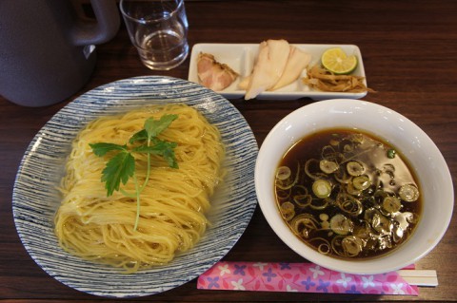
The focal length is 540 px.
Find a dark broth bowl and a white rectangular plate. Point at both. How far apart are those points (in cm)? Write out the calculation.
Dark broth bowl: pixel (385, 131), depth ≈ 45.3 cm
White rectangular plate: pixel (247, 62), depth ≈ 61.6 cm
Offset in the image plane ≈ 13.9 cm
Depth offset = 61.6 − 45.3 = 16.3 cm
Total distance = √(offset in the image plane² + depth offset²) = √(13.9² + 16.3²) = 21.4 cm
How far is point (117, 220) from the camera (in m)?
0.478
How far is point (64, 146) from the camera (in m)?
0.533
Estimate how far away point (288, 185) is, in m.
0.447
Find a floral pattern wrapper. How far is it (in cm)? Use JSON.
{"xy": [300, 278], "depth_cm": 44.8}
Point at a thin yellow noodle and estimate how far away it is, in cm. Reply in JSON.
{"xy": [157, 199], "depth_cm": 49.0}
